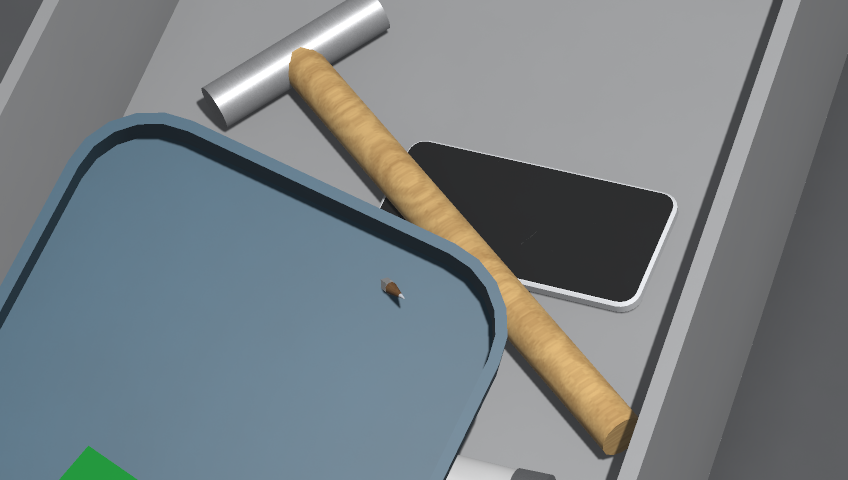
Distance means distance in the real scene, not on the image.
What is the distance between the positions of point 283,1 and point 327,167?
129 mm

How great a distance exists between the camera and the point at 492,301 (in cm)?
147.3

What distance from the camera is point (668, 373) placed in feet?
4.621

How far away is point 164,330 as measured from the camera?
148.4cm

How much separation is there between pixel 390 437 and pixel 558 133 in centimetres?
25.5

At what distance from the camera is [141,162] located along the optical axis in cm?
150.8

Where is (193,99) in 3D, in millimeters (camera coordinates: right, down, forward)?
(-131, -80, 1715)

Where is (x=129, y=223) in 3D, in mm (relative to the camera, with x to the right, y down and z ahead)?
(-147, -8, 1499)

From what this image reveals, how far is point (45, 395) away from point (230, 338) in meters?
0.095

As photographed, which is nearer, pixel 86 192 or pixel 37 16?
pixel 86 192

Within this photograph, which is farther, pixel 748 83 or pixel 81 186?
pixel 748 83

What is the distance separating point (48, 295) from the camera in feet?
4.877

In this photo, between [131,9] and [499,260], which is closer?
[499,260]

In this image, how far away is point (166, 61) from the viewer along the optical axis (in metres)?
1.736

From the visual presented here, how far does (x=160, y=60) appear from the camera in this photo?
1.737 meters

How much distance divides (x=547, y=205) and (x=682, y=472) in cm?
21.3

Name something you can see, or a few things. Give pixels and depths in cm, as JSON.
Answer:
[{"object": "phone", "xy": [555, 223], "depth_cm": 160.8}]

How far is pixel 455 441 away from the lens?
4.766 feet
